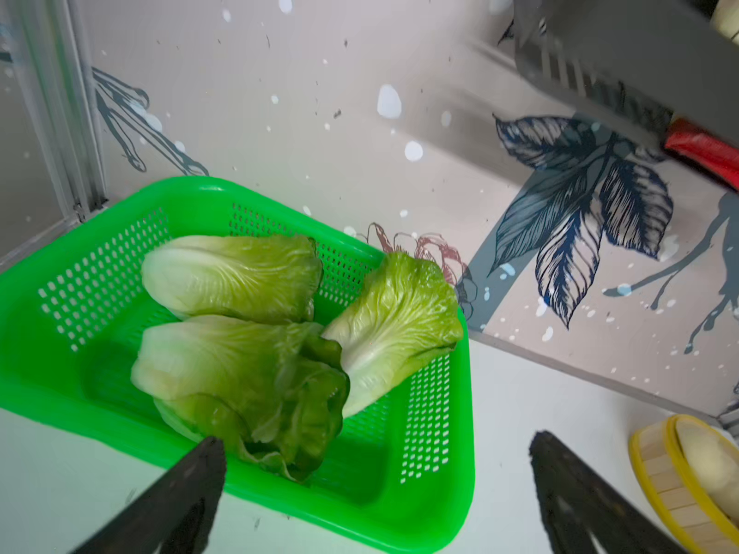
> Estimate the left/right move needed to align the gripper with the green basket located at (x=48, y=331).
That's 26.1 centimetres to the left.
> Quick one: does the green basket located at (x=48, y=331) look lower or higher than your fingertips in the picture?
The green basket located at (x=48, y=331) is higher in the picture.
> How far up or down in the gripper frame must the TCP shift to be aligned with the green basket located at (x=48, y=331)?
You'd move 6.5 centimetres down.
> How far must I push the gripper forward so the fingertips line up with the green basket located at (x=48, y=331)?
Close to 13.9 centimetres.
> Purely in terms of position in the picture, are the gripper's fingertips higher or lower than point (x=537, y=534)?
The gripper's fingertips are higher in the picture.
